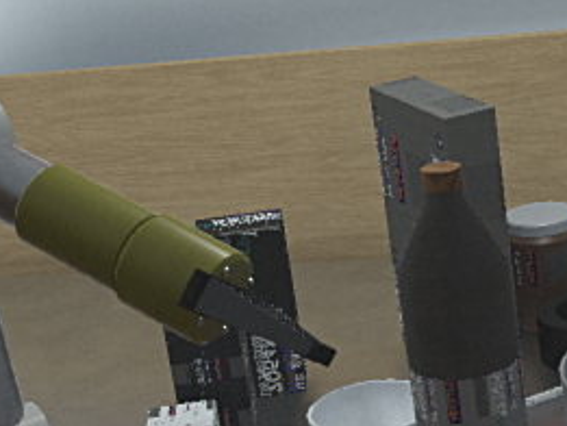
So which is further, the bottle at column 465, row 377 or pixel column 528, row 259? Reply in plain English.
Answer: As for the bottle at column 465, row 377 and pixel column 528, row 259, the farther away is pixel column 528, row 259.
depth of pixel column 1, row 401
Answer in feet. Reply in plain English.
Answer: Looking through the camera, pixel column 1, row 401 is about 4.6 ft away.
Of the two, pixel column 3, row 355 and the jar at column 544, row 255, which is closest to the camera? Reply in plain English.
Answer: Looking at pixel column 3, row 355 and the jar at column 544, row 255, the camera sits closer to pixel column 3, row 355.
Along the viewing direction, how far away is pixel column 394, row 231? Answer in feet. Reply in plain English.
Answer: Seen from the camera, pixel column 394, row 231 lies at a depth of 5.6 ft.
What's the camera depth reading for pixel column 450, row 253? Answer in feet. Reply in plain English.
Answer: Along the camera's viewing axis, pixel column 450, row 253 is 4.1 ft out.
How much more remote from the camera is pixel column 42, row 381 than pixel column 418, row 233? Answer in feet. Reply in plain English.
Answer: Depth-wise, pixel column 42, row 381 exceeds pixel column 418, row 233 by 1.8 ft.
